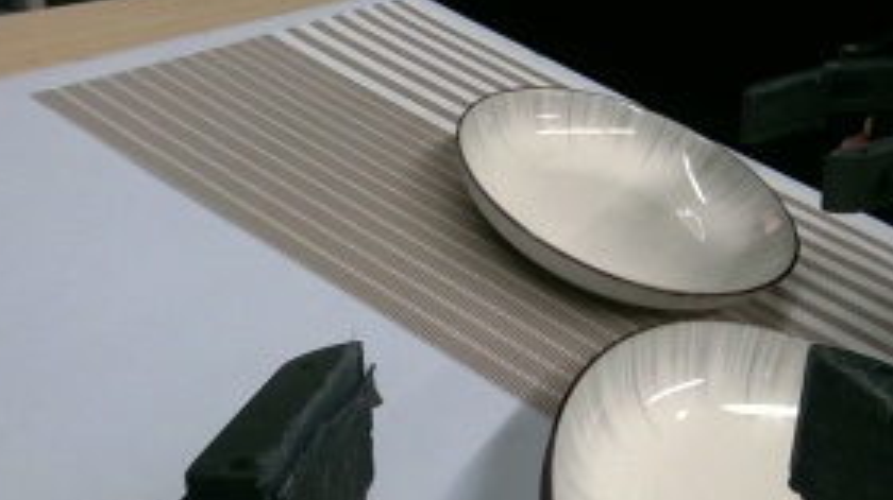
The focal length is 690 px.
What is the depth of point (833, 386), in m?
0.093
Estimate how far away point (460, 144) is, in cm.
33.2
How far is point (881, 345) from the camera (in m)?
0.362
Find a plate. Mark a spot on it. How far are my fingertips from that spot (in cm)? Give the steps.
Where the fingertips would meet: at (582, 393), depth ≈ 11.4 cm
Plate: at (623, 199), depth ≈ 39.9 cm
Forward = object depth − fingertip depth = 39.9 − 11.4 = 28.5 cm
Right of the fingertips ≈ 4.8 cm
Down from the fingertips ≈ -9.3 cm
Distance = √(forward² + right² + down²) = √(28.5² + 4.8² + (-9.3)²) = 30.4 cm
